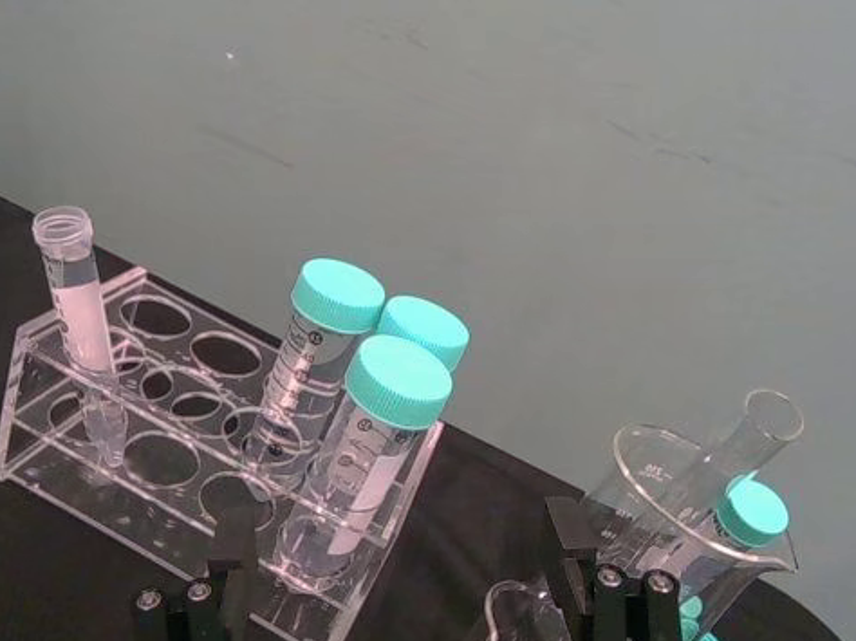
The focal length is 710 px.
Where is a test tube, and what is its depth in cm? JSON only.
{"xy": [400, 385], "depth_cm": 22.4}
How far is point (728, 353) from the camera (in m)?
0.727
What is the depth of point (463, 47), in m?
0.701
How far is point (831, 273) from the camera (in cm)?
67.0
